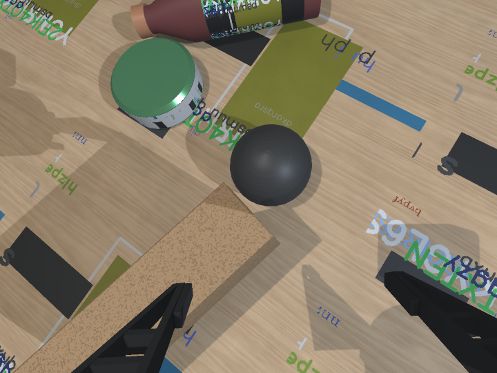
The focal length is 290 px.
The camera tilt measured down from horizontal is 75°.
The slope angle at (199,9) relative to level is 47°.
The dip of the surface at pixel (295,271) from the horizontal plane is 0°.
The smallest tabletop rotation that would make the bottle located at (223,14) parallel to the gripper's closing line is 4°.
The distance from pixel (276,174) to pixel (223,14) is 0.169 m.
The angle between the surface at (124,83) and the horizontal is 0°.
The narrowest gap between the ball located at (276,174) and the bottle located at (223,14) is 0.113 m.
